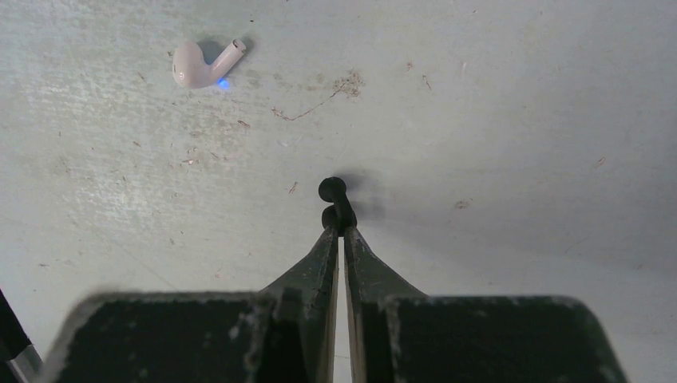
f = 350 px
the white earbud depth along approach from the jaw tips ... 4 cm
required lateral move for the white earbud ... left
